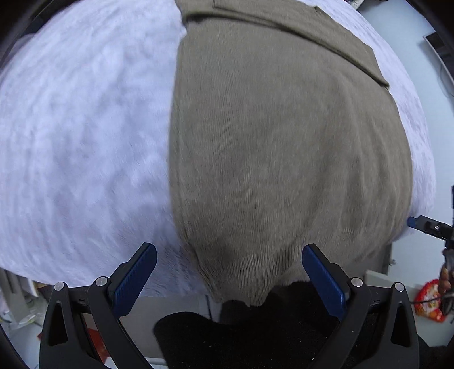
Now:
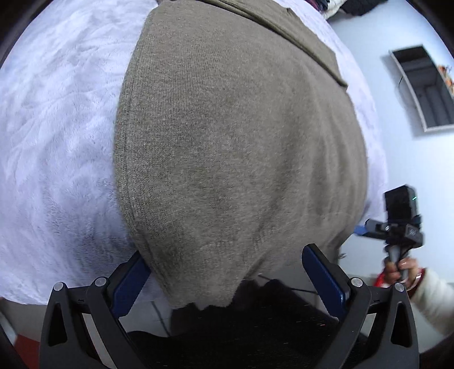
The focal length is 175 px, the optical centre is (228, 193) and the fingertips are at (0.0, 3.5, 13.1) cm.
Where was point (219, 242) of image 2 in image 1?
[255, 254]
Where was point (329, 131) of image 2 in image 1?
[368, 143]
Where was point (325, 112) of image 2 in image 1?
[364, 123]
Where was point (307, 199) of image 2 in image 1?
[340, 217]
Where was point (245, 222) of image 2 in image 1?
[279, 238]
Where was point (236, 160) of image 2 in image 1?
[272, 186]
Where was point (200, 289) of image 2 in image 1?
[238, 290]
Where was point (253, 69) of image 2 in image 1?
[286, 93]
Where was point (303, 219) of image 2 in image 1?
[336, 235]
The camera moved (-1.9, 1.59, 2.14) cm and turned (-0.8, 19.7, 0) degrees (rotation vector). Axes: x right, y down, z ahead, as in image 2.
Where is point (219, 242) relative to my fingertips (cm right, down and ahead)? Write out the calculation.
In image 1: (255, 254)
Lens distortion: too large to triangulate
Depth by eye ≈ 11.6 cm
Right of the camera ≈ -0.6 cm
Down from the camera ≈ 3.4 cm
Offset = (right, down, depth) − fingertips = (-0.6, 3.4, 11.6) − (0.0, 3.5, 13.1) = (-0.6, -0.1, -1.5) cm
Would closing now pinch that exact spot? yes
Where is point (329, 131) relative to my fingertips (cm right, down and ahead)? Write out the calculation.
In image 1: (368, 143)
Lens distortion: too large to triangulate
Depth by eye ≈ 18.6 cm
Right of the camera ≈ 12.9 cm
Down from the camera ≈ -7.8 cm
Offset = (right, down, depth) − fingertips = (12.9, -7.8, 18.6) − (0.0, 3.5, 13.1) = (12.9, -11.3, 5.5) cm
Would closing now pinch that exact spot? no
